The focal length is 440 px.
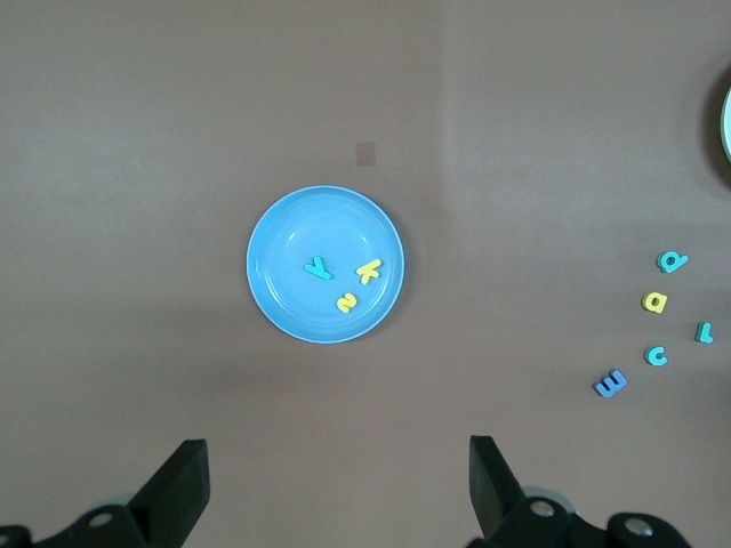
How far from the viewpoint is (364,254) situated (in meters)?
0.568

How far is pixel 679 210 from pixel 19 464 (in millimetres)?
951

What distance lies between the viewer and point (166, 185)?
572 mm

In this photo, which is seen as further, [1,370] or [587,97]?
[1,370]

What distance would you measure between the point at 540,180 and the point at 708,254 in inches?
9.39

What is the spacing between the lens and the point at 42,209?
57.8 centimetres

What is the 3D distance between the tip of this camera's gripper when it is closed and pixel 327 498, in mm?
509

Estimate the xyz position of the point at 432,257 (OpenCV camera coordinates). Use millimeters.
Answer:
(82, -28, 574)

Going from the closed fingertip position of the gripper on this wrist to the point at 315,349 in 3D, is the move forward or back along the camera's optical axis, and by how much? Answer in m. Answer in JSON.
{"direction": "forward", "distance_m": 0.425}

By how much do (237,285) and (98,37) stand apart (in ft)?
1.175

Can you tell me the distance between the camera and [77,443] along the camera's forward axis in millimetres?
609

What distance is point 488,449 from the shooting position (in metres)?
0.136

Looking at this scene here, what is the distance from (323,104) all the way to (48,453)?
608 millimetres

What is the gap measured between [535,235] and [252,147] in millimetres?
379

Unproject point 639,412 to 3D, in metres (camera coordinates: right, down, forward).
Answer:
(0.362, 0.180, 0.589)

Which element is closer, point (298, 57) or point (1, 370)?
point (298, 57)

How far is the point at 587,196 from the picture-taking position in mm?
562

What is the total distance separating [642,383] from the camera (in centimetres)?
58.5

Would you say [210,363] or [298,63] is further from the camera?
[210,363]

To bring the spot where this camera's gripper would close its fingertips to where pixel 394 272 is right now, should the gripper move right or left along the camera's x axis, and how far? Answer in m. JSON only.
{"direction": "right", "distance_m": 0.043}

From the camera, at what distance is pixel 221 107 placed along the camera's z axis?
56.0 cm

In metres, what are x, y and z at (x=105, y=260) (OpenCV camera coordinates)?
(-0.350, -0.024, 0.583)

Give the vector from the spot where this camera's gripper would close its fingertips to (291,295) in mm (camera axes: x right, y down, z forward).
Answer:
(-90, -41, 411)

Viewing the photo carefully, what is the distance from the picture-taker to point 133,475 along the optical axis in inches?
24.11

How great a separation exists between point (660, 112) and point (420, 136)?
30.2cm
